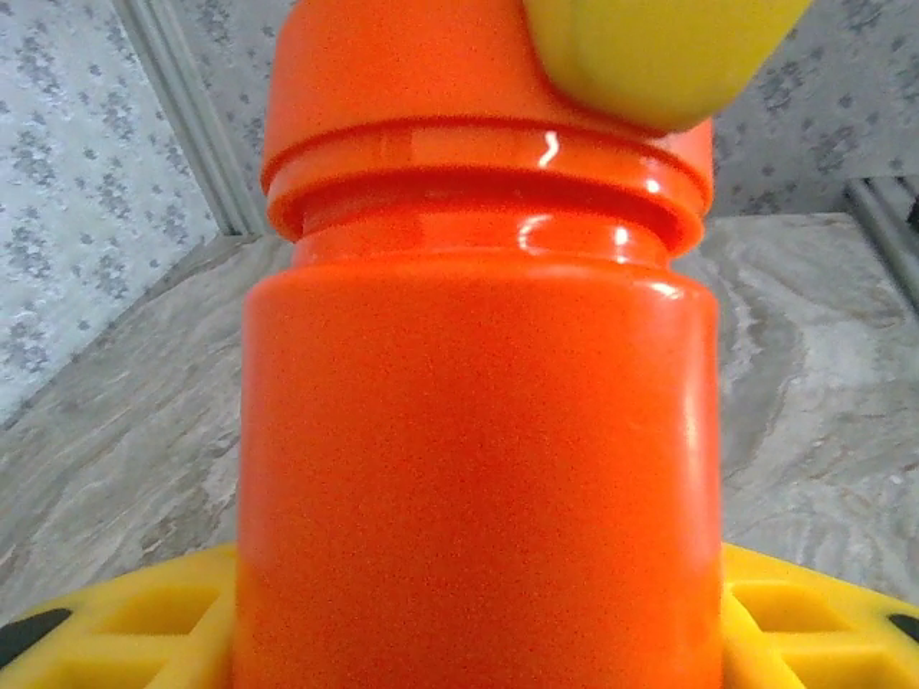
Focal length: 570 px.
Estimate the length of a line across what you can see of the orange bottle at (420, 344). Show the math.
Actual span ~ 4.6 cm
Endpoints: (244, 344), (715, 344)
Span in the image = 715 - 244 = 471 px
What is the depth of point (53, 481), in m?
0.416
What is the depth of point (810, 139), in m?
0.560
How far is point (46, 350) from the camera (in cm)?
52.5
